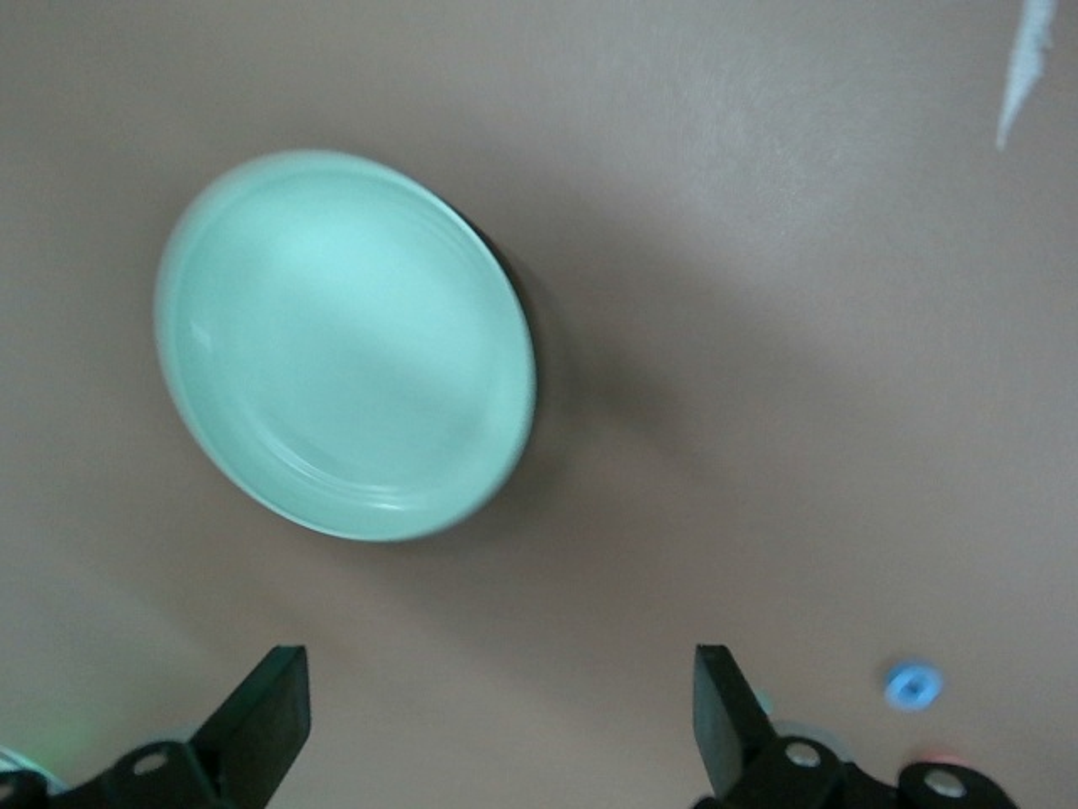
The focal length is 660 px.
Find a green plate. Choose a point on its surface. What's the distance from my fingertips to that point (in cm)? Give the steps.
Where the fingertips would meet: at (503, 658), depth ≈ 16.4 cm
Green plate: at (346, 341), depth ≈ 34.6 cm
Ahead = object depth - fingertip depth = 34.6 - 16.4 = 18.2 cm
Right of the fingertips ≈ -9.5 cm
Down from the fingertips ≈ -10.0 cm
Straight-line distance = √(ahead² + right² + down²) = √(18.2² + (-9.5)² + (-10.0)²) = 22.8 cm
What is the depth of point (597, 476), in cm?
35.1
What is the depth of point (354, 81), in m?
0.305
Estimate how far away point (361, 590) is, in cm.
40.5
